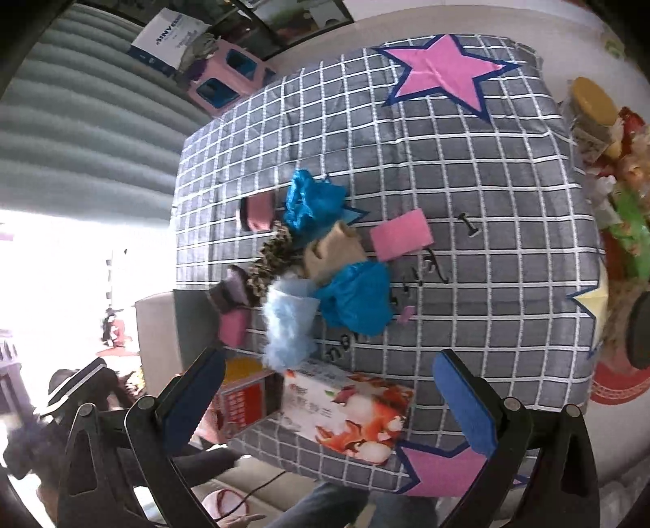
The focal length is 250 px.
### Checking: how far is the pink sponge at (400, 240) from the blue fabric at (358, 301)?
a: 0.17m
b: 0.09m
b: 0.09m

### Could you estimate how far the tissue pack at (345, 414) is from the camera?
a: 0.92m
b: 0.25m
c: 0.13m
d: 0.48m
b: 0.25m

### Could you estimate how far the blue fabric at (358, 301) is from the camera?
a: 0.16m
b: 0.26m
b: 0.26m

